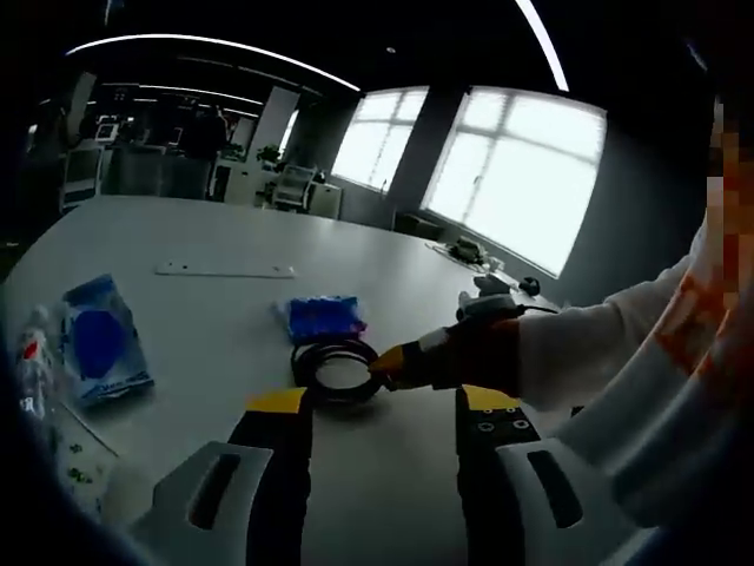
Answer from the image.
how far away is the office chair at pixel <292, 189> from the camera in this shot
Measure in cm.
295.2 cm.

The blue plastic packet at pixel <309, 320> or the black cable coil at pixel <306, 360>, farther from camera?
The blue plastic packet.

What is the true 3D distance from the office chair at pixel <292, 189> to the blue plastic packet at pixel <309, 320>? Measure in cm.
307.7 cm.

